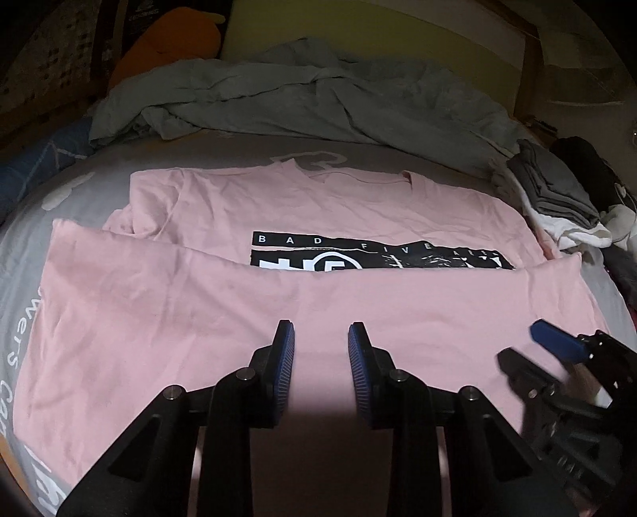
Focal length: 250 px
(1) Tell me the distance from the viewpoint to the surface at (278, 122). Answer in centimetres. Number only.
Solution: 45.2
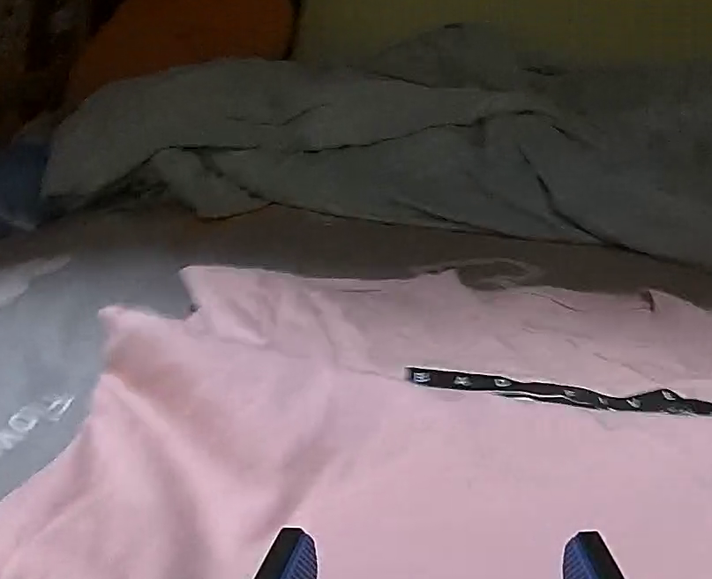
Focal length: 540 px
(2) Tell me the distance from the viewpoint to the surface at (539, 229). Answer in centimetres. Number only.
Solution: 58.6
